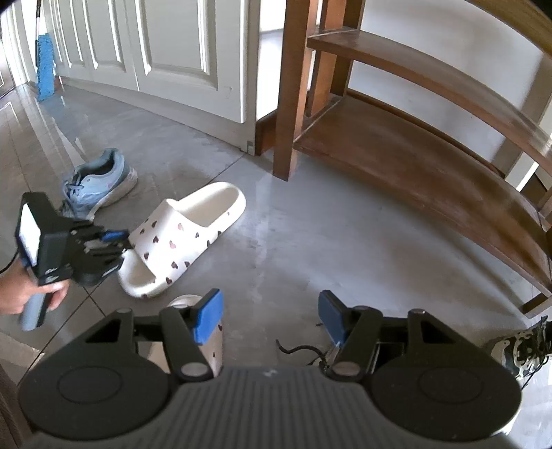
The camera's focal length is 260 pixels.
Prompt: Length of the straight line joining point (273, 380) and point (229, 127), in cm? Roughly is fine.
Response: 49 cm

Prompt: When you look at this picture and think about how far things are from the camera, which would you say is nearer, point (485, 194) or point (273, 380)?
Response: point (273, 380)

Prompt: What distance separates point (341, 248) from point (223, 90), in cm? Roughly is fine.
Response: 33 cm

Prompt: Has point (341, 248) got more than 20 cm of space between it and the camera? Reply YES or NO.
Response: YES

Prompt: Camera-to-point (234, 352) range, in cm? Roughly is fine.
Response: 30 cm

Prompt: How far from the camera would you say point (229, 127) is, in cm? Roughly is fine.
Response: 47 cm

